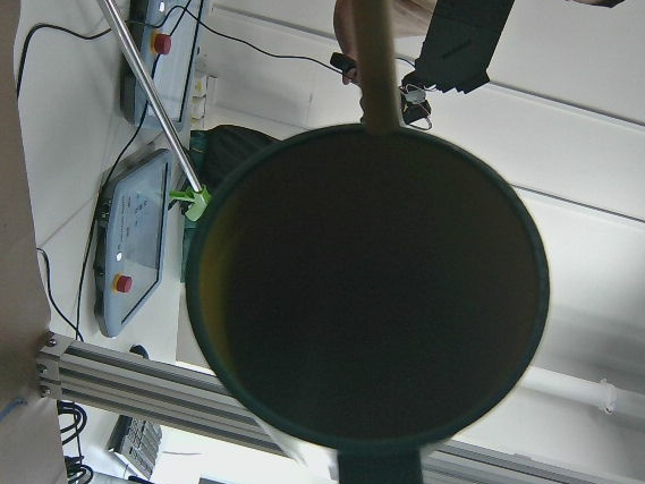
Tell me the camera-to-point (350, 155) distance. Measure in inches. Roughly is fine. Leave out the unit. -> 5
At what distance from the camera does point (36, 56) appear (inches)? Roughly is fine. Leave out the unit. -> 23
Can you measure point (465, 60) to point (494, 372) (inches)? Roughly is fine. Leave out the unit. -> 35
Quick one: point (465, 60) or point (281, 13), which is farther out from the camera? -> point (281, 13)
